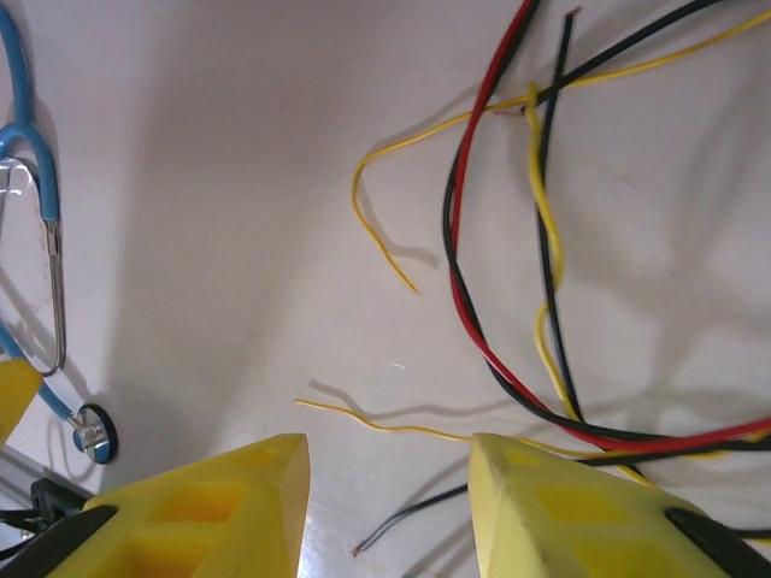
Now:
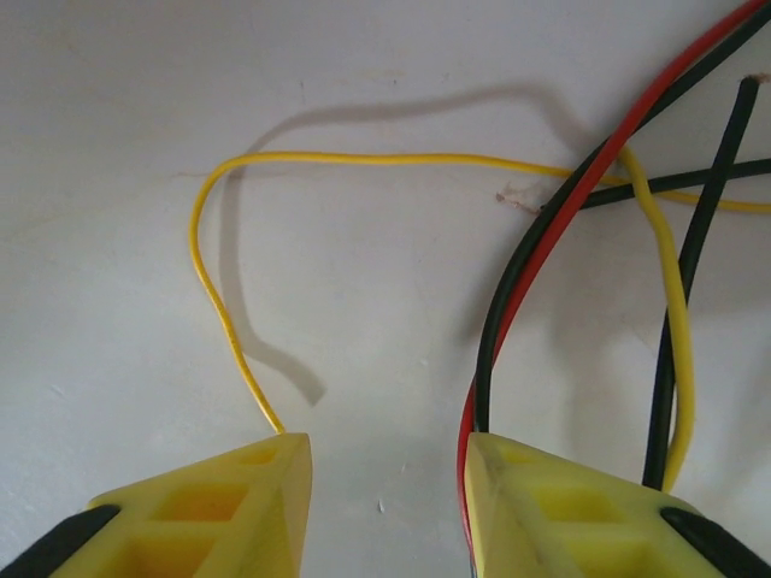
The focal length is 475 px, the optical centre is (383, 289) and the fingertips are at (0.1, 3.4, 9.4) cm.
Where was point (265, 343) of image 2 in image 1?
[399, 246]
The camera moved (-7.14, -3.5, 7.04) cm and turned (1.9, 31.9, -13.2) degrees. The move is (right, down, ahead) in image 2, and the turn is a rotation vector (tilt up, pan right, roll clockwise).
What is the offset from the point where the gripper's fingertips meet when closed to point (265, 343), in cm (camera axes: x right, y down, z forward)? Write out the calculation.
In image 1: (399, 246)
Lens distortion: small
With the camera's turn undone = (399, 246) rotated by (-1.9, -31.9, 13.2) degrees = (122, 228)
Disparity in x = 122 − 265 = -143 px
Pixels from centre = 122 − 383 = -261 px
Depth = (focal length × move right − pixels from centre × move ahead) / disparity = (475 × (-7.14) − (-261) × 7.04) / (-143) = (-3391.5 − (-1837.44)) / (-143) = -1554.06 / (-143) = 10.9 cm
Right of the camera = (x − centre x) × depth / focal length = (265 − 383) × 10.9 / 475 = -2.7 cm
Down from the camera = (y − centre y) × depth / focal length = (343 − 289) × 10.9 / 475 = 1.2 cm
Offset = (right, down, depth) − fingertips = (-2.7, 1.2, 10.9) − (0.1, 3.4, 9.4) = (-2.8, -2.2, 1.5) cm
Between the fingers? no
